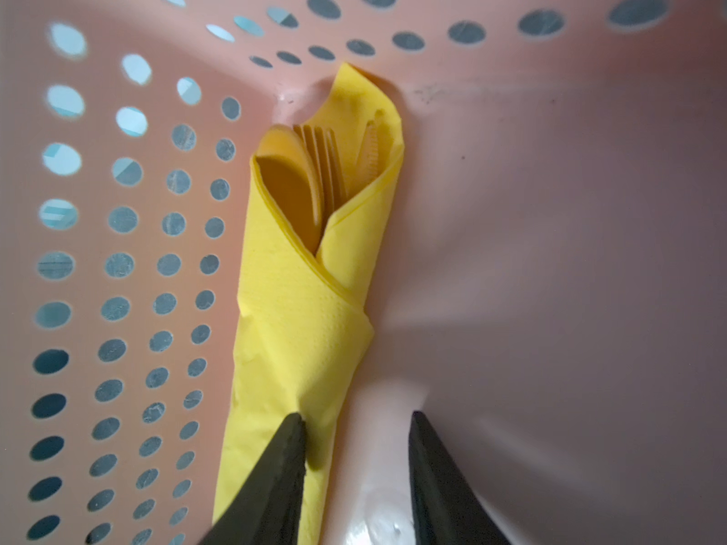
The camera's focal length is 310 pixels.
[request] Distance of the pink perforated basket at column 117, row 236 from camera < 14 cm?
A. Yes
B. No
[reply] A
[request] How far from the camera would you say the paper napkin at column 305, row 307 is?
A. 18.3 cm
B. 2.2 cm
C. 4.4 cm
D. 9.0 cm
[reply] D
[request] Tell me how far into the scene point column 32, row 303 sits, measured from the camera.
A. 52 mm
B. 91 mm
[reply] B
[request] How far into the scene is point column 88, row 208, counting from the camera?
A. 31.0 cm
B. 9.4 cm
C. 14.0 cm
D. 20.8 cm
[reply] B
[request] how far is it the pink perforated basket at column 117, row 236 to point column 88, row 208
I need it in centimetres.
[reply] 1.1 cm
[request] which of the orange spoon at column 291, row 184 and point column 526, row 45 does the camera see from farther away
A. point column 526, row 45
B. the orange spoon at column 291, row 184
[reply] B
